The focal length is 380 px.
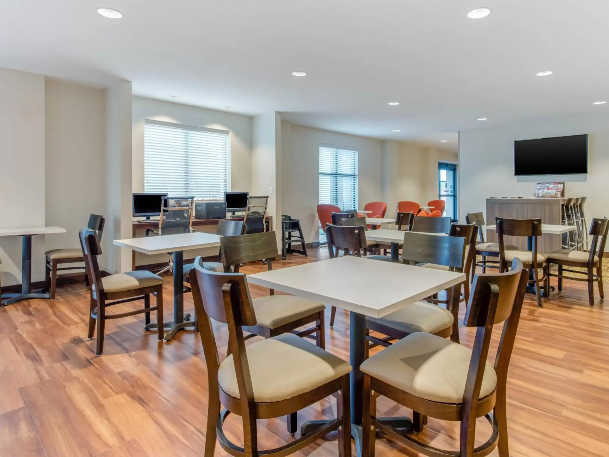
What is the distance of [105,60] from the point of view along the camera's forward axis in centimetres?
412

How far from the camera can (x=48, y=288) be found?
4.68 m

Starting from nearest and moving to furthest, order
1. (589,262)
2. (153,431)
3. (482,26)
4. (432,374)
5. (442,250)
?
(432,374) → (153,431) → (442,250) → (482,26) → (589,262)

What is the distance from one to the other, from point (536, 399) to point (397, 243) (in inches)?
60.4

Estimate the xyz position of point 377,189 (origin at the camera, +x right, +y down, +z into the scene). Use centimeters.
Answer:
(197, -104, 1005)

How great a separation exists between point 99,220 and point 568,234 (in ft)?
23.9

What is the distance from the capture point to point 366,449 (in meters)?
1.42

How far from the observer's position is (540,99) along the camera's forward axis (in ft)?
18.2

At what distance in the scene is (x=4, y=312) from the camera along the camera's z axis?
3836 mm

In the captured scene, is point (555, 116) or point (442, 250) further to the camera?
point (555, 116)

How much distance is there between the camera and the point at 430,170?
11.8m

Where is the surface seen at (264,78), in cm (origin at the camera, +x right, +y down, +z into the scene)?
(-49, -183, 465)

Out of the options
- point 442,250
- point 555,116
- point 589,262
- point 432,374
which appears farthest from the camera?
point 555,116

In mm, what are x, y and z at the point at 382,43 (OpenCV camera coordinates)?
(728, -1729, 3496)

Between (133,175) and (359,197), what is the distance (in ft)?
18.1

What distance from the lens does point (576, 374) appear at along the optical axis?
2351 millimetres

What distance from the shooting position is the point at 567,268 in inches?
214

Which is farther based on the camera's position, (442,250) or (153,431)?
(442,250)

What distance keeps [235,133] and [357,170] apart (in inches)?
145

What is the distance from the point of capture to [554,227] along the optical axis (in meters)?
4.21

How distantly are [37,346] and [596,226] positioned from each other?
16.7 feet

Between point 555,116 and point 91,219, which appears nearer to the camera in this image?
point 91,219

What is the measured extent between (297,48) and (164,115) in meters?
3.10
